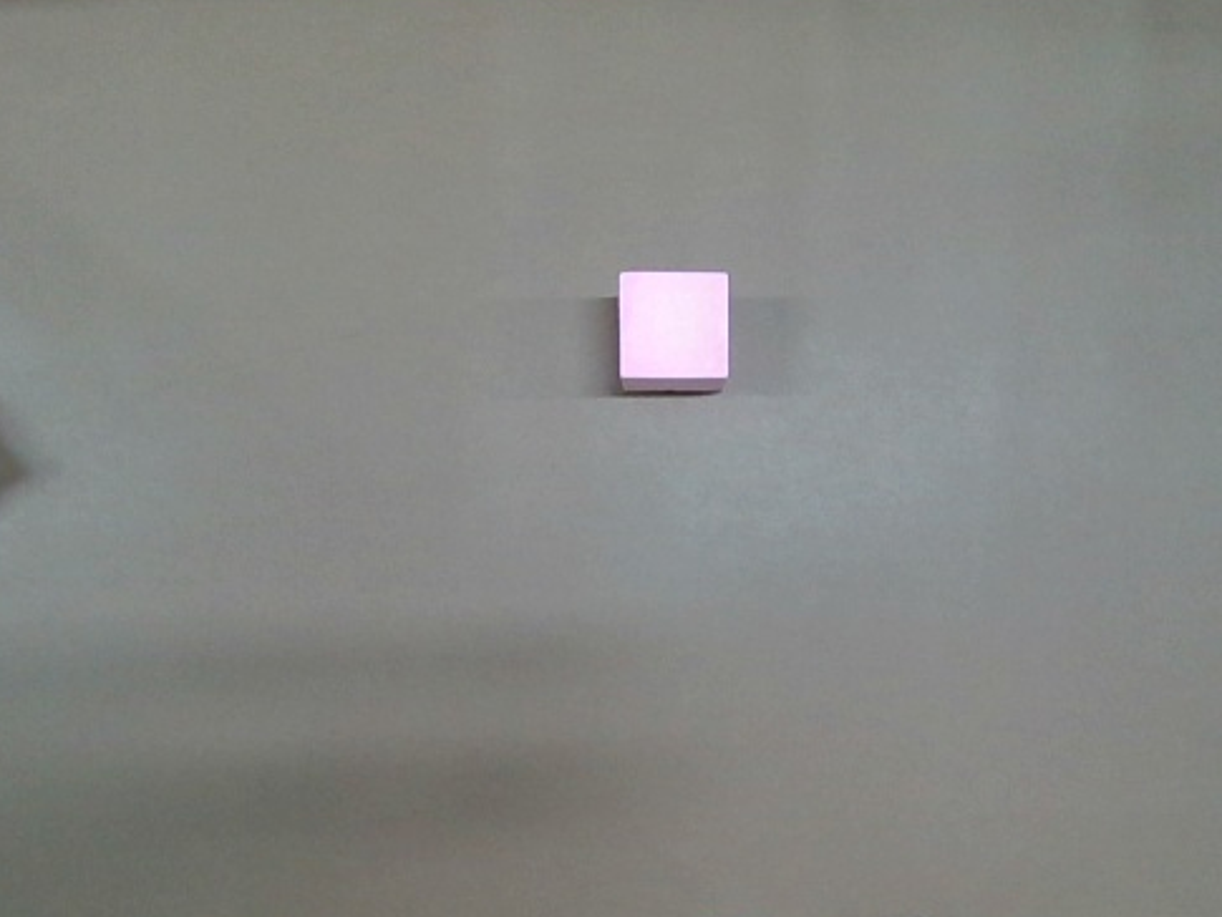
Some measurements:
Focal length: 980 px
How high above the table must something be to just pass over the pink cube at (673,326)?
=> Its top is 2 inches up.
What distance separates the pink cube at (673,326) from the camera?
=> I'd say 22 inches.
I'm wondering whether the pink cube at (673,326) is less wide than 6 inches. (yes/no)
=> yes
